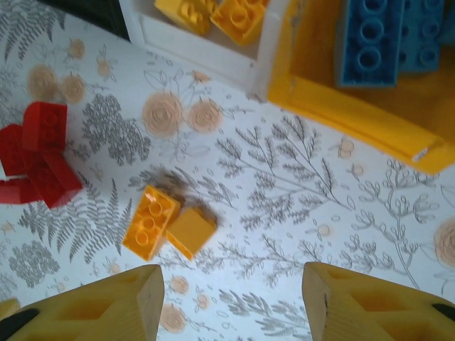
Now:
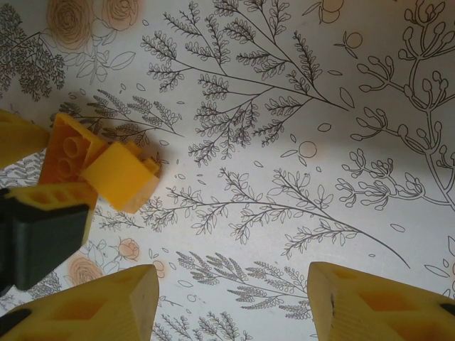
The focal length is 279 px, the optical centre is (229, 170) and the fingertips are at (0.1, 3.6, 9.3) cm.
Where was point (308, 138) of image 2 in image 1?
[325, 223]
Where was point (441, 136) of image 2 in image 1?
[405, 233]
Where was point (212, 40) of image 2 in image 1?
[268, 152]
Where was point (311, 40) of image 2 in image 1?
[332, 165]
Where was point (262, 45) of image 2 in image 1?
[301, 162]
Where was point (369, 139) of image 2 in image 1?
[362, 229]
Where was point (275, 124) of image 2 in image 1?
[304, 212]
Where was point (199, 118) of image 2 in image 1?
[251, 199]
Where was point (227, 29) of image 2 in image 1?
[279, 148]
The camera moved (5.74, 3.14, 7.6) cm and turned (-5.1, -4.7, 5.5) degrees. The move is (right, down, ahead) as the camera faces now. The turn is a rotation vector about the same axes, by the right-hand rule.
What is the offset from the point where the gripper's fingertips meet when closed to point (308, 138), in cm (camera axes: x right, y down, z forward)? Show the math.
Match in image 1: (325, 223)
Lens distortion: small
With the camera's turn undone = (325, 223) rotated by (5.1, 4.7, -5.5) degrees = (354, 188)
Shift in y = 188 - 138 = 50 px
Pixels from centre = 188 - 170 = 18 px
Depth = (focal length * move down - pixels from centre * move ahead) / shift = (279 * 3.14 - 18 * 7.6) / 50 = (876.06 - 136.8) / 50 = 739.26 / 50 = 14.8 cm
Right of the camera = (x - centre x) * depth / focal length = (308 - 229) * 14.8 / 279 = 4.2 cm
Down from the camera = (y - centre y) * depth / focal length = (138 - 170) * 14.8 / 279 = -1.7 cm
From the fingertips = (right, down, depth) - fingertips = (4.2, -1.7, 14.8) - (0.1, 3.6, 9.3) = (4.1, -5.3, 5.5) cm
Between the fingers? no
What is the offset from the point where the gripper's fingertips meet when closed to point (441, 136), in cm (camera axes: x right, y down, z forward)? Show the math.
Match in image 1: (405, 233)
Lens distortion: small
With the camera's turn undone = (405, 233) rotated by (5.1, 4.7, -5.5) degrees = (440, 191)
Shift in y = 191 - 136 = 55 px
Pixels from centre = 191 - 170 = 21 px
Depth = (focal length * move down - pixels from centre * move ahead) / shift = (279 * 3.14 - 21 * 7.6) / 55 = (876.06 - 159.6) / 55 = 716.46 / 55 = 13.0 cm
Right of the camera ≈ 10.1 cm
Down from the camera ≈ -1.6 cm
From the fingertips = (right, down, depth) - fingertips = (10.1, -1.6, 13.0) - (0.1, 3.6, 9.3) = (10.0, -5.2, 3.7) cm
Between the fingers? no
